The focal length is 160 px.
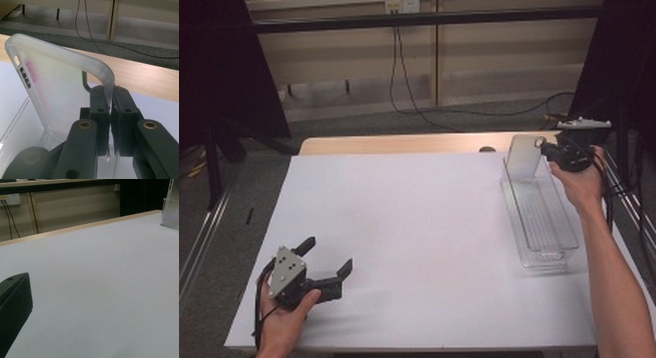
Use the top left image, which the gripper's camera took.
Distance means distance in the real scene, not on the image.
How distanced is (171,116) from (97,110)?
0.196 metres

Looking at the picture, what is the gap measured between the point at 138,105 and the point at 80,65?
0.183m

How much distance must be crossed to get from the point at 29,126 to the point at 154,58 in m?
1.373

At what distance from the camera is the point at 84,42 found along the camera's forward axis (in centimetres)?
152.3

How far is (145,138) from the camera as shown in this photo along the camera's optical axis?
0.204ft

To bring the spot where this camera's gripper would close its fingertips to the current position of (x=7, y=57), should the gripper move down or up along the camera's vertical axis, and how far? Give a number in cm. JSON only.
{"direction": "up", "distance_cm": 7.3}

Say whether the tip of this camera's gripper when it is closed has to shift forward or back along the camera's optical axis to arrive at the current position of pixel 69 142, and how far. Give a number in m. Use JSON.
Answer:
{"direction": "back", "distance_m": 0.052}

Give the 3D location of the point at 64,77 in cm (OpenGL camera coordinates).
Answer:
(-1.7, 0.8, -10.9)

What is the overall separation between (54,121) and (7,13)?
6.662 feet

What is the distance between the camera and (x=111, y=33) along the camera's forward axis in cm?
145.6

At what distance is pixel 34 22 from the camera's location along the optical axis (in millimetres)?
1732

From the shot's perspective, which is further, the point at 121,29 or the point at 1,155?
the point at 121,29

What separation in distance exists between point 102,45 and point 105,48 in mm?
41

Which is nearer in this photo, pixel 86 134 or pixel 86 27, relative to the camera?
pixel 86 134

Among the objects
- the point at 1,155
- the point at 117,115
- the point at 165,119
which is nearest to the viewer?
the point at 117,115

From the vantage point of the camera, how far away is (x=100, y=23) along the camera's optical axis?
1.700 meters

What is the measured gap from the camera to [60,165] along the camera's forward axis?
4.9 centimetres

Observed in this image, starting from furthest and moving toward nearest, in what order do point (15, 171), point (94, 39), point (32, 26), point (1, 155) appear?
point (32, 26), point (94, 39), point (1, 155), point (15, 171)

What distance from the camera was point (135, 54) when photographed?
1.423m

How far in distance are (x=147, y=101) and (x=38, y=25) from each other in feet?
5.594

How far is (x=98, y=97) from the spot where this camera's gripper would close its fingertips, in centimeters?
1.9

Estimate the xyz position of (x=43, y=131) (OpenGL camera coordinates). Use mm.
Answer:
(-61, -56, -218)

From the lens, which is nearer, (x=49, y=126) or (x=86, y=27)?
(x=49, y=126)

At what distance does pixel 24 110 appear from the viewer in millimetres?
238

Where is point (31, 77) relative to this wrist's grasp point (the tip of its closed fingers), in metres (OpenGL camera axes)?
(-0.054, 0.016, -0.009)

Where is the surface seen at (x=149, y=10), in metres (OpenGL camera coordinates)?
(0.455, 0.597, -1.212)

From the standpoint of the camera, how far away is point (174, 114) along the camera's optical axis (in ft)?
0.778
